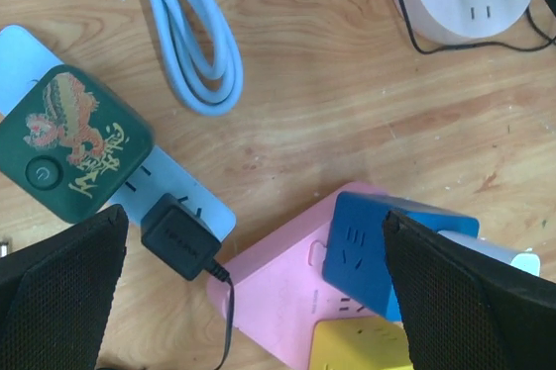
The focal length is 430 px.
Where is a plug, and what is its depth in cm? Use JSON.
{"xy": [177, 238], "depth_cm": 21.3}
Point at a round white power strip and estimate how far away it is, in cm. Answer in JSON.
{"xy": [464, 9], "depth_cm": 28.8}
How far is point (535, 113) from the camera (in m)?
0.341
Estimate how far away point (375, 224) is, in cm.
23.5
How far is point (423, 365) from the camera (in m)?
0.110
